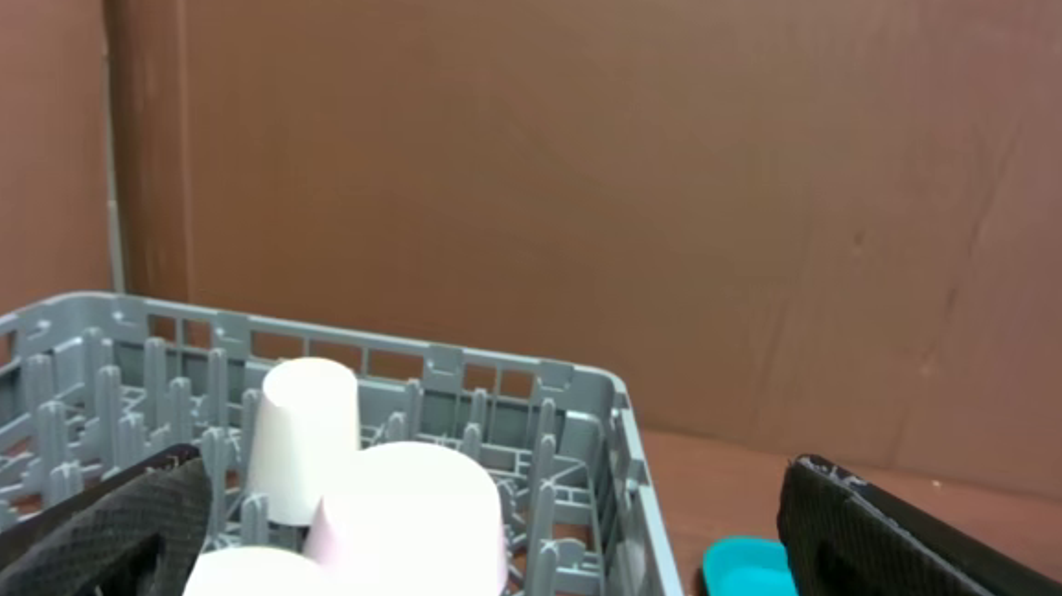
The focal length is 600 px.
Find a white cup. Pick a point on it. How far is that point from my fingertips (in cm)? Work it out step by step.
Where the fingertips would meet: at (492, 479), depth ≈ 9.5 cm
White cup: at (306, 442), depth ≈ 35.6 cm
Ahead = object depth - fingertip depth = 35.6 - 9.5 = 26.1 cm
Right of the fingertips ≈ -11.4 cm
Down from the fingertips ≈ 7.0 cm
Straight-line distance = sqrt(ahead^2 + right^2 + down^2) = sqrt(26.1^2 + (-11.4)^2 + 7.0^2) = 29.3 cm
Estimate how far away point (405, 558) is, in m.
0.291
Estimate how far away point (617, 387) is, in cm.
48.6
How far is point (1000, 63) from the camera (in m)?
0.499
